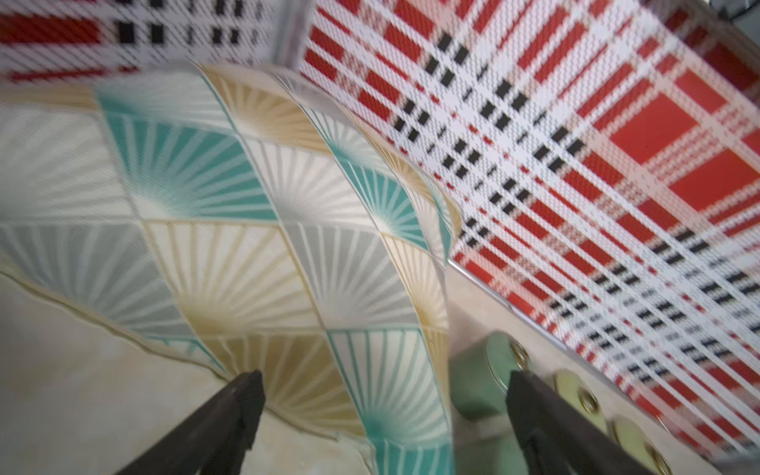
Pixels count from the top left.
how far from the green canister at (481, 378) are the gripper tips right now Answer: 26.8 cm
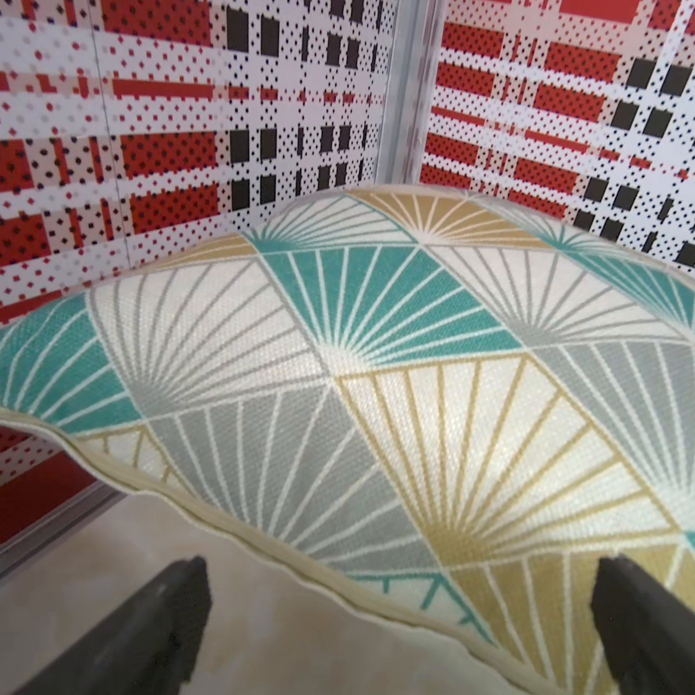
how far from the fan-patterned pillow at (441, 395) are the gripper tips right now Answer: 6.9 cm
